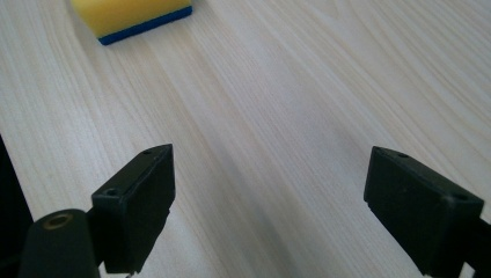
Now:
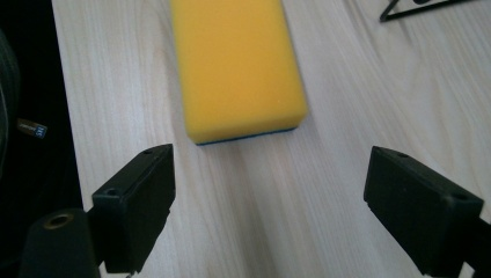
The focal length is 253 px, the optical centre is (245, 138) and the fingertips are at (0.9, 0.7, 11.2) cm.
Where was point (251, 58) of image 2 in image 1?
out of view
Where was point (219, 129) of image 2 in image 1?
[113, 11]
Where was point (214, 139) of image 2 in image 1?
[115, 30]
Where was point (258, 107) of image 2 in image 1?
out of view
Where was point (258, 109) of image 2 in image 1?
out of view
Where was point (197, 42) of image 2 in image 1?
out of view
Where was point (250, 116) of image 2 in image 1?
out of view
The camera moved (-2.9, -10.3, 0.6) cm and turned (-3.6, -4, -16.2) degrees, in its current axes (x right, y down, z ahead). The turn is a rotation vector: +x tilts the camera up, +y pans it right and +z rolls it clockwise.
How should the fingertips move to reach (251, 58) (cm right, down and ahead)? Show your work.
Match in image 1: out of view, so can't triangulate
Estimated depth ≈ 14.9 cm
Right of the camera = (x − centre x) × depth ÷ focal length = (251 − 245) × 14.9 ÷ 253 = 0.4 cm
Down from the camera = (y − centre y) × depth ÷ focal length = (58 − 138) × 14.9 ÷ 253 = -4.7 cm
Offset = (right, down, depth) − fingertips = (0.4, -4.7, 14.9) − (0.9, 0.7, 11.2) = (-0.5, -5.4, 3.7) cm
Between the fingers? no
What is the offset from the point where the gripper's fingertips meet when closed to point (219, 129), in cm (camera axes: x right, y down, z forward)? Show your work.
Match in image 1: (113, 11)
Lens distortion: small
With the camera's turn undone = (113, 11) rotated by (3.6, 4, 16.2) degrees = (173, -36)
Parallax in y = -36 − 129 = -165 px
Pixels from centre = -36 − 138 = -174 px
Depth = (focal length × move down − pixels from centre × move ahead) ÷ parallax = (253 × (-10.3) − (-174) × 0.6) ÷ (-165) = (-2605.9 − (-104.4)) ÷ (-165) = -2501.5 ÷ (-165) = 15.2 cm
Right of the camera = (x − centre x) × depth ÷ focal length = (219 − 245) × 15.2 ÷ 253 = -1.6 cm
Down from the camera = (y − centre y) × depth ÷ focal length = (129 − 138) × 15.2 ÷ 253 = -0.5 cm
Offset = (right, down, depth) − fingertips = (-1.6, -0.5, 15.2) − (0.9, 0.7, 11.2) = (-2.5, -1.2, 4.0) cm
Between the fingers? no
